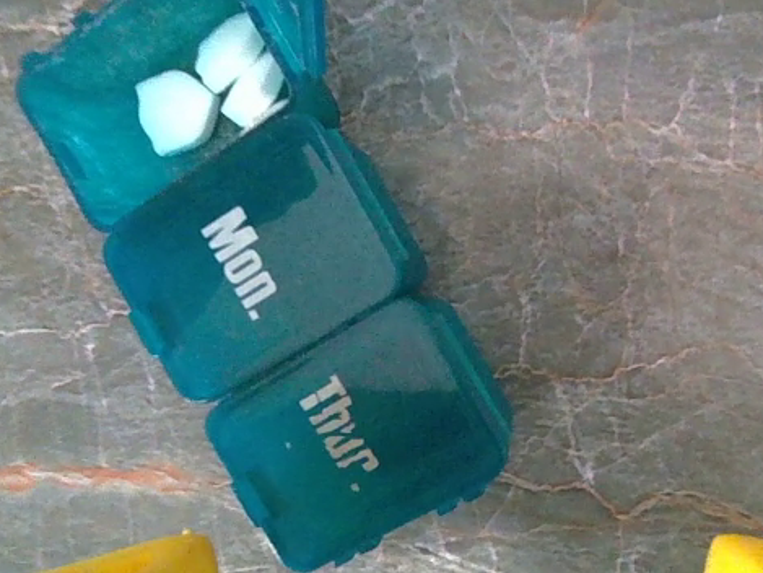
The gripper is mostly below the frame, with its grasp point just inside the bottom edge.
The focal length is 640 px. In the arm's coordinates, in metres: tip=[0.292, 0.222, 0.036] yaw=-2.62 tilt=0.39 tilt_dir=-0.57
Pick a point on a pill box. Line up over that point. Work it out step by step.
Pill box: pixel (381, 428)
Where the gripper would land: (481, 514)
Offset right in the picture ≈ -0.011 m
Offset up in the picture ≈ 0.021 m
Picture right, in the arm's axes = (cos(yaw), sin(yaw)) = (cos(-2.62), sin(-2.62)) = (-0.867, -0.498)
Picture up, in the arm's axes = (-sin(yaw), cos(yaw)) = (0.498, -0.867)
Move = offset right × picture right + offset up × picture up = -0.011 × (-0.867, -0.498) + 0.021 × (0.498, -0.867) = (0.020, -0.013) m
Goal = tip + move = (0.292, 0.222) + (0.020, -0.013) = (0.312, 0.209) m
Length of the move = √(0.020² + (-0.013)²) = 0.024 m
Lined up before moving (within 0.02 m)? 0.024 ≥ 0.02, so no
